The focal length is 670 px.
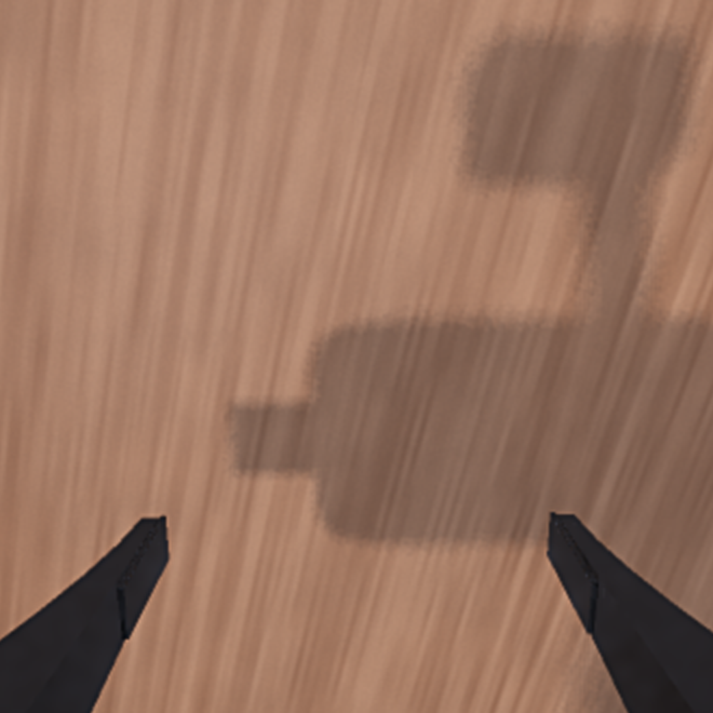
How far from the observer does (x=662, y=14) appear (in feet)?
0.535

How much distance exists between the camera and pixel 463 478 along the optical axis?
0.197 m

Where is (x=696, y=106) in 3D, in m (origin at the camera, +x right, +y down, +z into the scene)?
(0.087, -0.064, 0.169)

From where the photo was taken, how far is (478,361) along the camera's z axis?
18.7 centimetres

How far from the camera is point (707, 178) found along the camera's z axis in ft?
0.571

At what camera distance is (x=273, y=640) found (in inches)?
8.34

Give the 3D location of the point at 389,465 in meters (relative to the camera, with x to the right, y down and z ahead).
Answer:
(0.010, 0.032, 0.196)

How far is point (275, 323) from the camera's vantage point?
183 millimetres

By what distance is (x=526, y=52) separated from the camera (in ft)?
0.542

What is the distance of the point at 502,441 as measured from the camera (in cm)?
19.4

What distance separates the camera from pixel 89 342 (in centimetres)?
18.4
